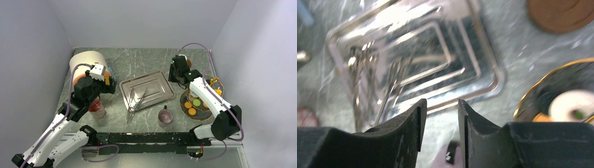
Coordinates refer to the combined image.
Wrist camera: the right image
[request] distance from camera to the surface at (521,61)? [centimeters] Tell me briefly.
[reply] 27.3 cm.
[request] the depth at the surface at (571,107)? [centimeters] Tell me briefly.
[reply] Maybe 21.5 cm.
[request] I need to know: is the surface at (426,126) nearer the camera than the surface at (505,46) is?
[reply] no
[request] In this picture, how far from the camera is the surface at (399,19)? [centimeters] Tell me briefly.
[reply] 30.9 cm, roughly.
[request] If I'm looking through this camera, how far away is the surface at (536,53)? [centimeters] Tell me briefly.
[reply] It's roughly 26.5 cm from the lens.
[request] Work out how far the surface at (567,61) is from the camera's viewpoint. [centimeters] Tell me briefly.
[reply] The camera is 25.7 cm from the surface at (567,61).
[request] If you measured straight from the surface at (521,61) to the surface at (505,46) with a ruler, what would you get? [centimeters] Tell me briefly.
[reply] Roughly 4.0 cm in a straight line.
